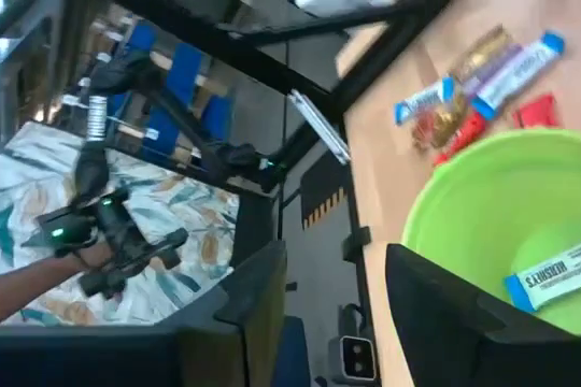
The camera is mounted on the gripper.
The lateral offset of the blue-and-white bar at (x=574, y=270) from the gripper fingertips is 7 inches right.
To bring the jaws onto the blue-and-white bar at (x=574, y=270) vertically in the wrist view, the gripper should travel 3 inches down.
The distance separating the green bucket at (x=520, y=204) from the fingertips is 9 inches.
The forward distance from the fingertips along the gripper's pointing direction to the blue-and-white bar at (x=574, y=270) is 5 inches.
